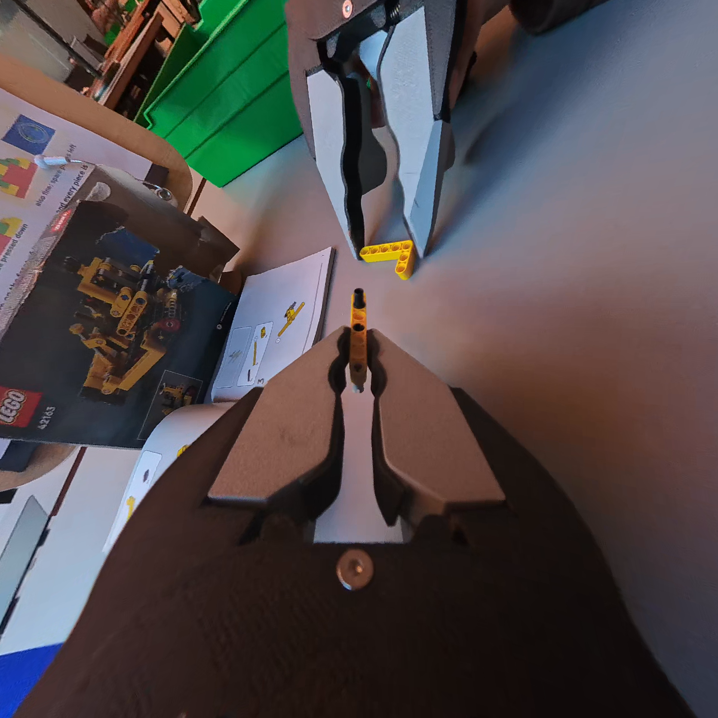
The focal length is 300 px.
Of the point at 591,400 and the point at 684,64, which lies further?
the point at 684,64

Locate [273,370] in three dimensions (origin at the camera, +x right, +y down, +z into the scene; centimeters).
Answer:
(-6.1, 0.8, 21.5)

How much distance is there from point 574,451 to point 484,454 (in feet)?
0.217

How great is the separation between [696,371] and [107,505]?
1.367ft

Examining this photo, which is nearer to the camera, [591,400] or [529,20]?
[591,400]

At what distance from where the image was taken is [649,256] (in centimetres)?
12.3

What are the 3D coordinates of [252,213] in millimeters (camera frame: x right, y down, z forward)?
(-117, -161, 332)

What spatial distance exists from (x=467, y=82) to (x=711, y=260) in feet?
0.661

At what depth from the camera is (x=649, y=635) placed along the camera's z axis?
0.295 feet

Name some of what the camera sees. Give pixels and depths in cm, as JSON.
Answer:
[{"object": "black pin", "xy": [358, 293], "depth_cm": 15.3}, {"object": "straight yellow beam", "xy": [358, 334], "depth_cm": 13.7}]

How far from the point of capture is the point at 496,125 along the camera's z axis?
0.189m

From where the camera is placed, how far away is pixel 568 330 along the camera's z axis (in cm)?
12.9

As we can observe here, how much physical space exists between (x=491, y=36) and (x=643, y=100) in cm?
14.0

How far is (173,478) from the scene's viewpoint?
0.068 m

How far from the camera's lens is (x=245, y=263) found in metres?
0.303

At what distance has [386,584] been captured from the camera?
1.89 inches

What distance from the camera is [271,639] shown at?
43mm

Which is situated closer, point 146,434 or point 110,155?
point 146,434
